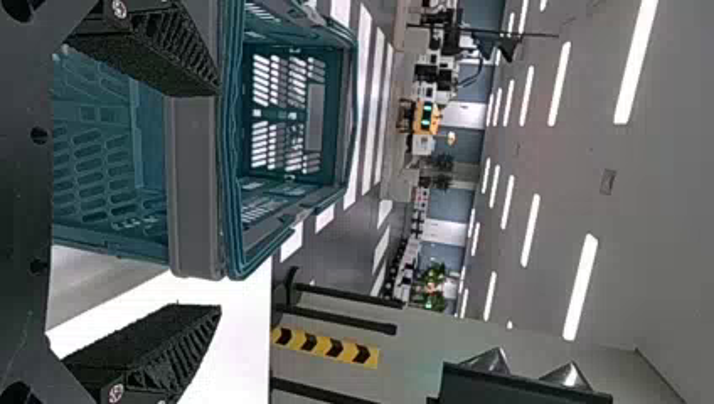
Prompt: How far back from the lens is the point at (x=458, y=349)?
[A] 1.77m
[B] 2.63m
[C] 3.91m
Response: [B]

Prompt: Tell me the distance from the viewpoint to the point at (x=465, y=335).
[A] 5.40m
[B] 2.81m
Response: [B]

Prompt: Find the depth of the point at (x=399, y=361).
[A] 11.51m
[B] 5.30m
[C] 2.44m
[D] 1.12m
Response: [C]

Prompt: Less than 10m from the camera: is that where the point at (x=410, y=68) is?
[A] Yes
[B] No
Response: [A]

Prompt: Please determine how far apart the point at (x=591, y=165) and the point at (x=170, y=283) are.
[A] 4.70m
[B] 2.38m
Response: [A]

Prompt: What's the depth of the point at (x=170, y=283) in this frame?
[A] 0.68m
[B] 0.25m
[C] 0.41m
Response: [C]

